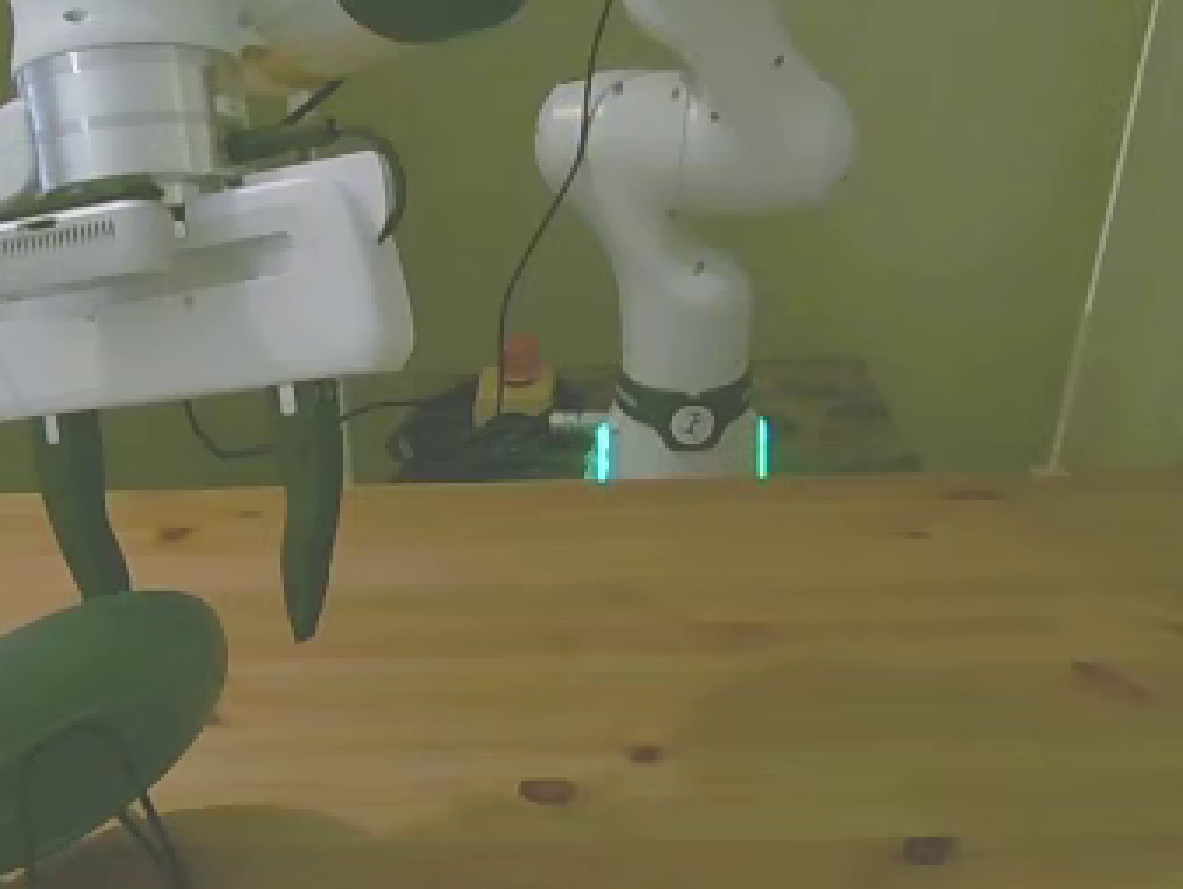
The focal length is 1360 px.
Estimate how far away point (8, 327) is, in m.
0.542
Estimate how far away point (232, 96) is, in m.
0.514
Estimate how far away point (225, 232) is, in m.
0.506
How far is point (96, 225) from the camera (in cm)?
50.6
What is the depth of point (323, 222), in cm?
48.9
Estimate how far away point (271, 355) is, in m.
0.505
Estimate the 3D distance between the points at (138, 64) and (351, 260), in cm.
10.3
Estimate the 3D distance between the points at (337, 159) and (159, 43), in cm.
7.4
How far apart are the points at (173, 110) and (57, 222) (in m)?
0.070
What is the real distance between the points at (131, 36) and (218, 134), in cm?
4.4
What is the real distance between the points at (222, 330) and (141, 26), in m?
0.109
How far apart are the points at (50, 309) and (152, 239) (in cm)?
5.3
